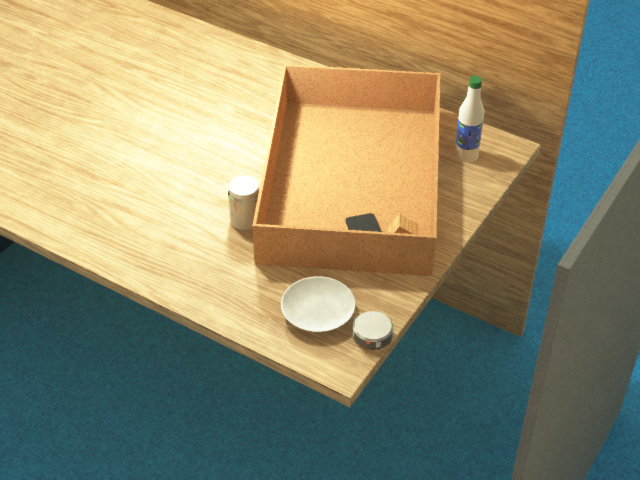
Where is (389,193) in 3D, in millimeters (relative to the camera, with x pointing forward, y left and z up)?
(2704, -167, 112)

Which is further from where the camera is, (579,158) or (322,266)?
(579,158)

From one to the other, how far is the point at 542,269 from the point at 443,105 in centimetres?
87.3

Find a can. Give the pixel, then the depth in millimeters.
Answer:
(372, 330), 2352 millimeters

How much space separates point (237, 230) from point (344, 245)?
0.943 ft

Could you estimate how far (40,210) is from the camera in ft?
8.73

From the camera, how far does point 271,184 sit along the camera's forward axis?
2.72 metres

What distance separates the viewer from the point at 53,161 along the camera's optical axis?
9.152 feet

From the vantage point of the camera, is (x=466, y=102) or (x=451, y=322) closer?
(x=466, y=102)

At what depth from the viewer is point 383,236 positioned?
96.06 inches

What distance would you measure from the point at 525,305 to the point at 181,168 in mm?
1219

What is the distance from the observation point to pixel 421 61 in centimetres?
305.1

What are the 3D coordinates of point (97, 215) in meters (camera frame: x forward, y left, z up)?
(2.651, 0.524, 0.058)

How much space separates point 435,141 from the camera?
2679 mm

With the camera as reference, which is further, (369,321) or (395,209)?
(395,209)

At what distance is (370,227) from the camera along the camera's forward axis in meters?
2.61

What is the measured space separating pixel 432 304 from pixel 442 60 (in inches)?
36.02

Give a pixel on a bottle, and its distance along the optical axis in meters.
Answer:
(470,123), 2.706 meters

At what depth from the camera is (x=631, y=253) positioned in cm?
223.4
